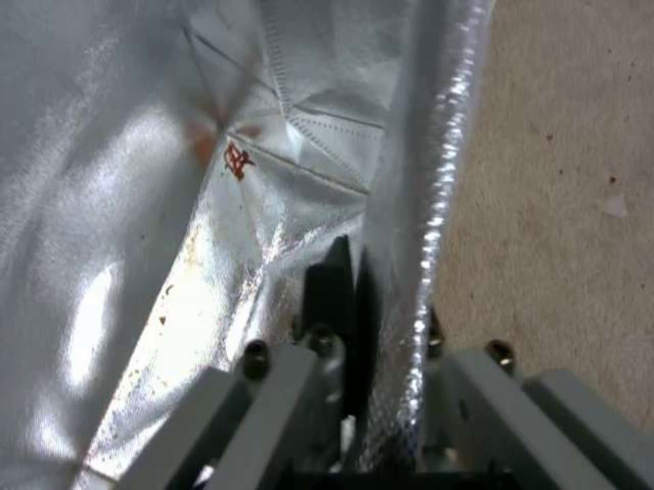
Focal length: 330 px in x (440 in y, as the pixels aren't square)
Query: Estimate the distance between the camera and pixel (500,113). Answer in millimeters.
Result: ~334 millimeters.
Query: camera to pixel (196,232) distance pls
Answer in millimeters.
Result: ~325 millimeters.
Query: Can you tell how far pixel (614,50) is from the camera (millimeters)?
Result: ~341 millimeters.
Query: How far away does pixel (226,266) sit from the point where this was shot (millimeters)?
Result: ~316 millimeters.
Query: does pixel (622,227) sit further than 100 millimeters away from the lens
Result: Yes.
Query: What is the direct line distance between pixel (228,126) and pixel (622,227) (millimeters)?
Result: ~386 millimeters.
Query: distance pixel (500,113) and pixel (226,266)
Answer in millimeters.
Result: ~297 millimeters.
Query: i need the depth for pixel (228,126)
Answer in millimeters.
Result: ~352 millimeters.
